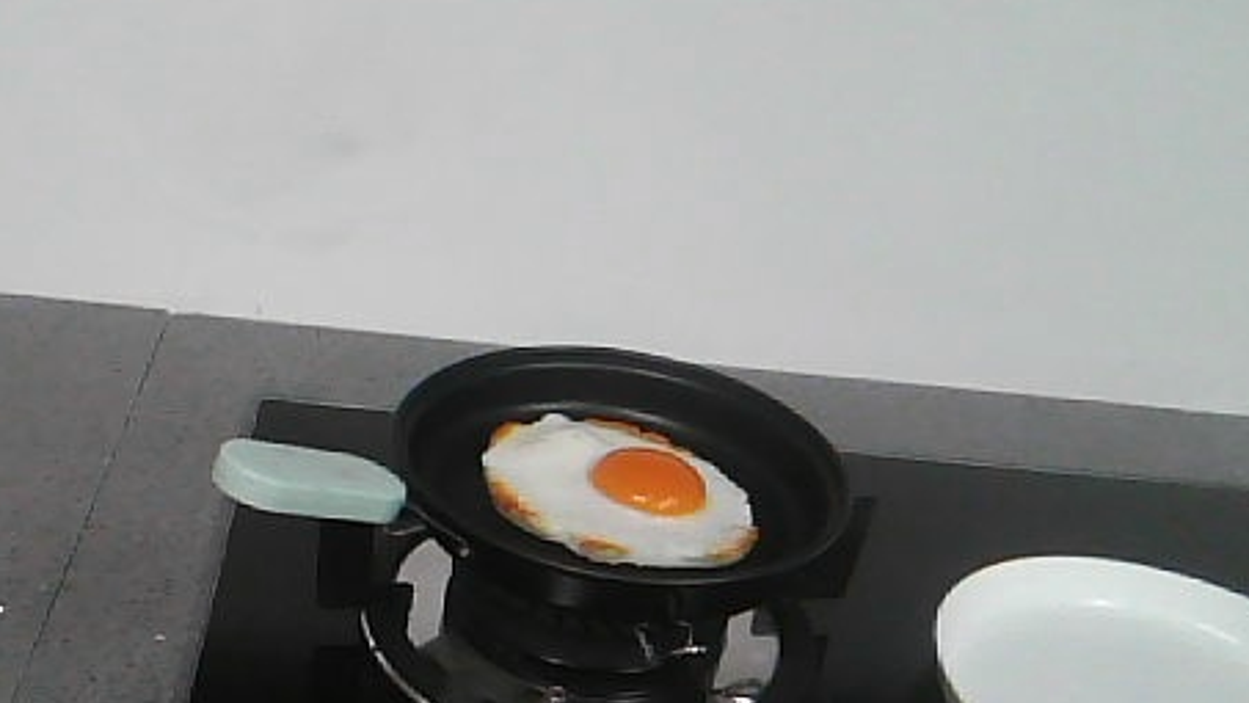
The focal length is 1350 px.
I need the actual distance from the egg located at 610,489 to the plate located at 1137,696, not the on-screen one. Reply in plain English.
About 23.0 centimetres, straight-line.
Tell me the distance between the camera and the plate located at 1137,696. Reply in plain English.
Somewhere near 53.2 centimetres.
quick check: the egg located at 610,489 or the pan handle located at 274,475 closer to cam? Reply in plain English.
The pan handle is in front.
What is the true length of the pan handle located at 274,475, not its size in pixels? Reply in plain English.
Roughly 6.1 centimetres.
